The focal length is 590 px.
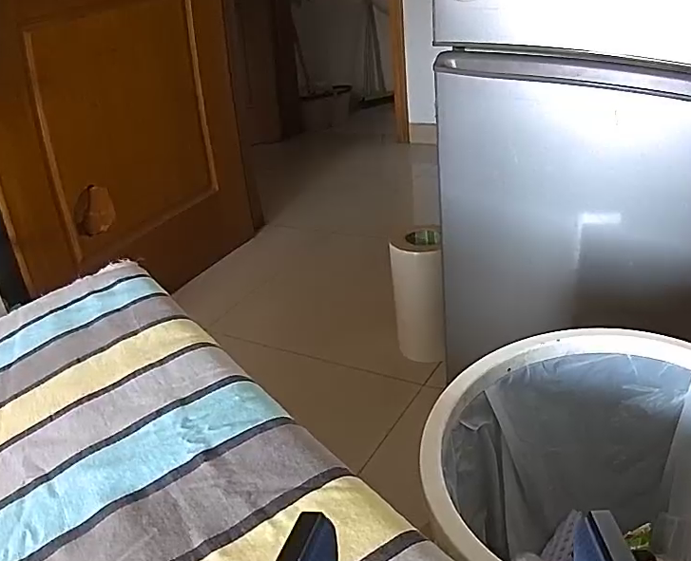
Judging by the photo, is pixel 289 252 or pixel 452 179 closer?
pixel 452 179

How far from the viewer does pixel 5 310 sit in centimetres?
106.6

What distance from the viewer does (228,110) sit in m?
1.67

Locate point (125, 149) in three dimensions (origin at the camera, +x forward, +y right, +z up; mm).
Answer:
(1398, -566, 344)

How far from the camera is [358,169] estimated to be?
2425 millimetres

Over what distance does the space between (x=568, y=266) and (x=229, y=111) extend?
1229 mm

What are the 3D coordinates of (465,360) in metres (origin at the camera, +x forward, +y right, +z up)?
(0.937, 0.196, -0.130)

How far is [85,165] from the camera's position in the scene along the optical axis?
4.265 feet

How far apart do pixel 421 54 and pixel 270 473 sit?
2.53m

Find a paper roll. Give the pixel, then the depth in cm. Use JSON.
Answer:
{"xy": [418, 297], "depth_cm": 110.0}

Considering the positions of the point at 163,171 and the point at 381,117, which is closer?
the point at 163,171

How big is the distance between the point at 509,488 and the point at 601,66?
50.6cm

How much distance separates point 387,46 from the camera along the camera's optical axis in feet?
12.03

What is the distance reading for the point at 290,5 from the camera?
2974mm

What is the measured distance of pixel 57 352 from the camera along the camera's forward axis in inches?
15.67

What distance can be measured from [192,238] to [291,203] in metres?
0.57

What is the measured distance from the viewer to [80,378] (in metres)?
0.36

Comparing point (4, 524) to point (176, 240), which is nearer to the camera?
point (4, 524)

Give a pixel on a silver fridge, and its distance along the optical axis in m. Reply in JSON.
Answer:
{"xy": [620, 89], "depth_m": 0.608}
